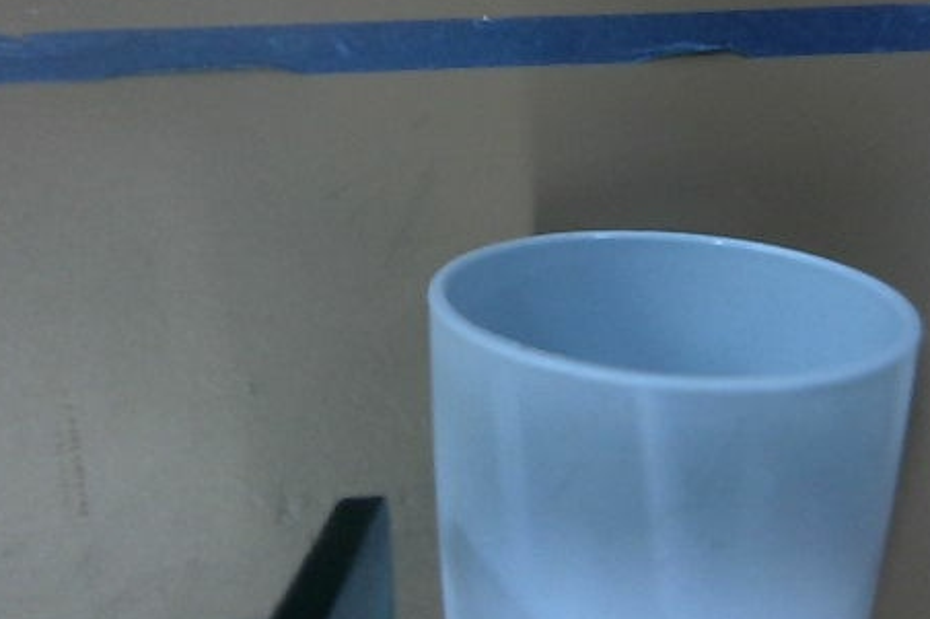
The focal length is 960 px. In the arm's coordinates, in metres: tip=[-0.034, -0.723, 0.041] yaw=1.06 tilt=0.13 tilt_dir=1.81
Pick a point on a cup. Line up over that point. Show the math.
Cup: pixel (669, 476)
Spot straight below the gripper: (674, 513)
Error right in the picture ≈ -0.002 m
Error up in the picture ≈ 0.012 m
Picture right, in the arm's axes = (cos(yaw), sin(yaw)) = (cos(1.06), sin(1.06)) = (0.489, 0.872)
Picture up, in the arm's axes = (-sin(yaw), cos(yaw)) = (-0.872, 0.489)
Move = error right * picture right + error up * picture up = -0.002 * (0.489, 0.872) + 0.012 * (-0.872, 0.489) = (-0.011, 0.004) m
Goal = tip + move = (-0.034, -0.723) + (-0.011, 0.004) = (-0.045, -0.719) m
Length of the move = sqrt((-0.011)^2 + 0.004^2) = 0.012 m
Already lined up (within 0.02 m)? 0.012 < 0.02, so yes
